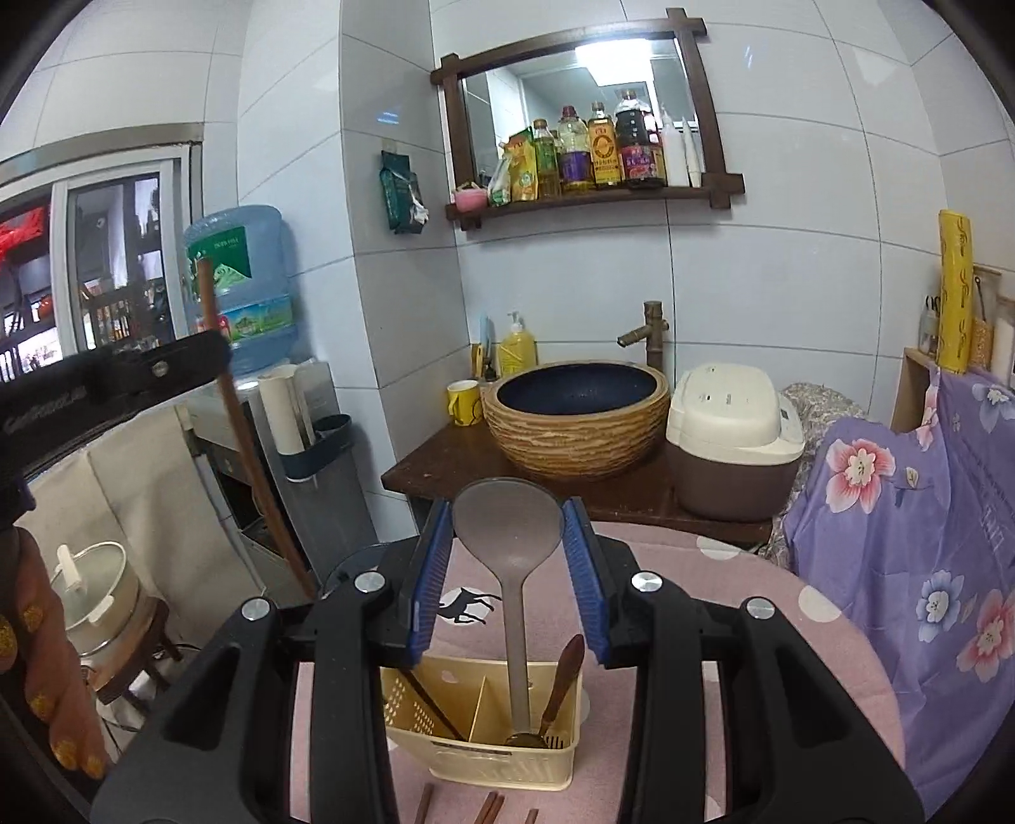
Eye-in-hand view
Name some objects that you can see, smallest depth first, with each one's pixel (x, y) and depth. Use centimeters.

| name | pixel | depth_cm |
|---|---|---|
| fork with wooden handle | [570, 662] | 21.0 |
| white and brown rice bin | [734, 447] | 46.8 |
| blue water jug | [243, 244] | 63.8 |
| yellow soap bottle | [517, 353] | 103.3 |
| yellow mug | [465, 407] | 103.4 |

